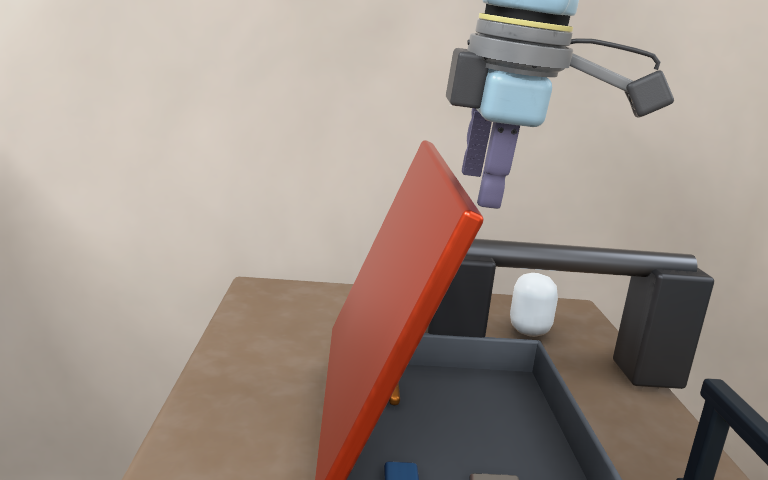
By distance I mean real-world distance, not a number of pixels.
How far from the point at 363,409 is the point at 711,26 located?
1037 mm

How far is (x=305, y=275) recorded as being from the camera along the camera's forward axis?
1.207m

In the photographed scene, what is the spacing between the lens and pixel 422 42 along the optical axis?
1077mm

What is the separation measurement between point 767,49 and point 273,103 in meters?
0.902

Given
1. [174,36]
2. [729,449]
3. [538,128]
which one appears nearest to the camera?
[174,36]

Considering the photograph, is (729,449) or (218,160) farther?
(729,449)

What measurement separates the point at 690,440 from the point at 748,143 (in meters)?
0.736

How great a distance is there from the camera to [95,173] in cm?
113.2

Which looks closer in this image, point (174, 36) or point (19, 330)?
point (174, 36)

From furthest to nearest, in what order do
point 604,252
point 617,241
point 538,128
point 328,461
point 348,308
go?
point 617,241, point 538,128, point 604,252, point 348,308, point 328,461

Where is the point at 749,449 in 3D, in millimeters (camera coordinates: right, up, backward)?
(825, -473, -1367)

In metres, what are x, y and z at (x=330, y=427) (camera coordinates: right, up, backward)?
(-0.041, -0.144, -0.466)

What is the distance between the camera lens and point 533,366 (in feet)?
2.393

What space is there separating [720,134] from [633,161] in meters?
0.168

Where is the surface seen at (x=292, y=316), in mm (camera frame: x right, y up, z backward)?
(-129, -108, -857)

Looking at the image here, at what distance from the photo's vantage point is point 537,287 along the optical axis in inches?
32.45

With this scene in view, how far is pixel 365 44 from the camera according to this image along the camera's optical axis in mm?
1076

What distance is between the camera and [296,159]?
44.68 inches

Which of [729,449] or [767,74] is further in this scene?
[729,449]

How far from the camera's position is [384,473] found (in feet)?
1.739

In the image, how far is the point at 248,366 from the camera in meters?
0.718

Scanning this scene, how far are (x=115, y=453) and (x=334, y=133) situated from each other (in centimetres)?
85.0

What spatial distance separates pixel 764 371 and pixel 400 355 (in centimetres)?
124.7
